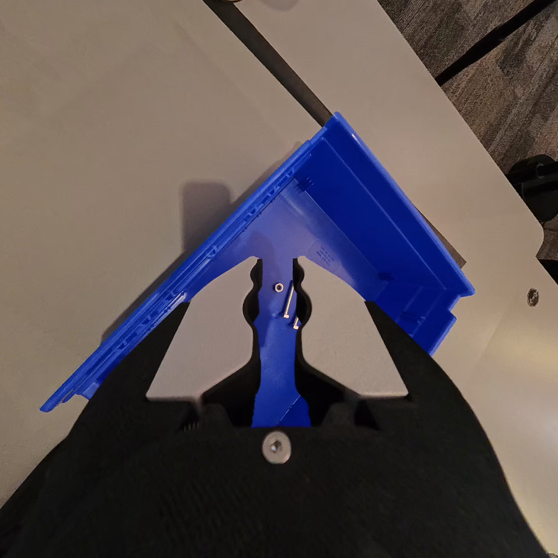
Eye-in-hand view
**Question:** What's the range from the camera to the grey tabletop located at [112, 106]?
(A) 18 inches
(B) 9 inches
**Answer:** B

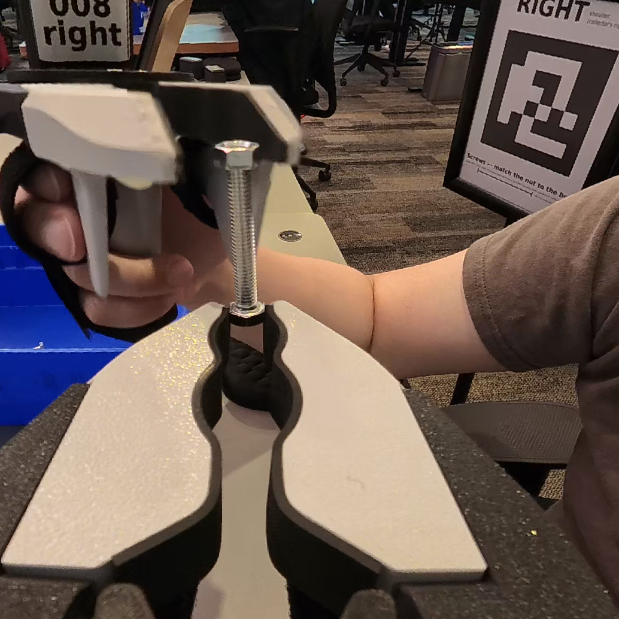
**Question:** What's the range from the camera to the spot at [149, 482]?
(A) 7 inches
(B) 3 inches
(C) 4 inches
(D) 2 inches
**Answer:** B

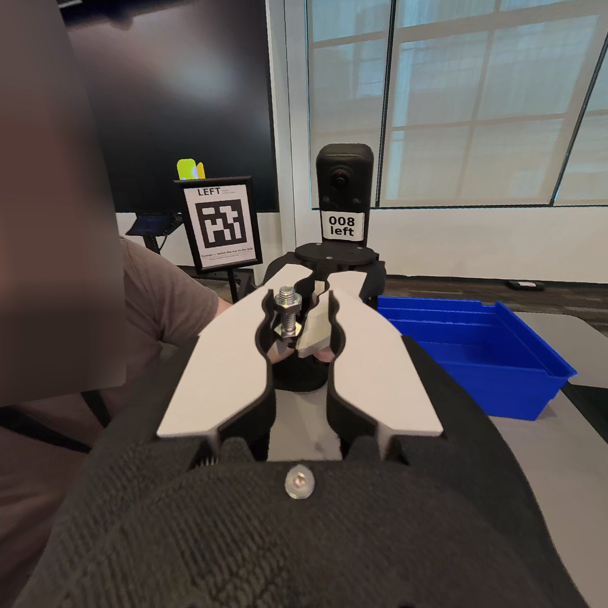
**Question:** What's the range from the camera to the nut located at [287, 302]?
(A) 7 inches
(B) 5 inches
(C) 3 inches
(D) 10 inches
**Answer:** B

